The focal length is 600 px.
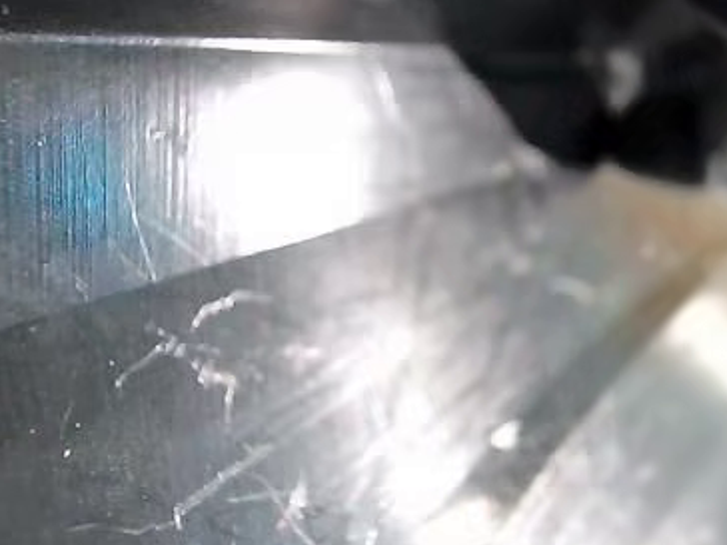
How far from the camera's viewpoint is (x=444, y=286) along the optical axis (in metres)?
0.09

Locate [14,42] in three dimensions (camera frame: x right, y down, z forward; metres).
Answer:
(-0.035, -0.023, 0.060)

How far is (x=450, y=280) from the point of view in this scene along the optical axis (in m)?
0.09

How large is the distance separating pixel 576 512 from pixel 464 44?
0.07 meters

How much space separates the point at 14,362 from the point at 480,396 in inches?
2.37

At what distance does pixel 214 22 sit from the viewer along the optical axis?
68 millimetres

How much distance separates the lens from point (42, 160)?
0.06m

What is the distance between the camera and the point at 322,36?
0.251 ft

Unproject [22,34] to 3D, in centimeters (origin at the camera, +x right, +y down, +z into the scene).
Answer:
(-3.4, -2.4, 6.0)

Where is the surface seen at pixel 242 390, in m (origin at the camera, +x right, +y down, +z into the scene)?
(-0.014, 0.014, 0.073)

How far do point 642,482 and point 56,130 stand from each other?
0.10 metres

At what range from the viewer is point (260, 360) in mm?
74

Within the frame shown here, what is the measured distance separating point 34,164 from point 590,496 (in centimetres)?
8.9

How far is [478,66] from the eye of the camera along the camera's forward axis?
0.09 meters

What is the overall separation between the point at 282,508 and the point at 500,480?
0.03m

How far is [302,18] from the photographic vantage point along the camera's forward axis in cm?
7.2

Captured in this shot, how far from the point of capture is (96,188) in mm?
63
